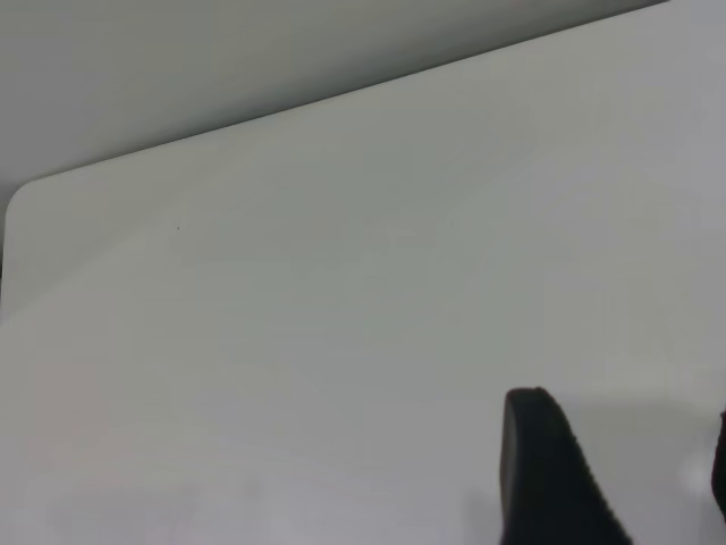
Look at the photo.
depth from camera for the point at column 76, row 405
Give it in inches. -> 20.1
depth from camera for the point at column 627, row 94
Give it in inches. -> 17.6
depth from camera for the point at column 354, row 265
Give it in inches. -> 18.8
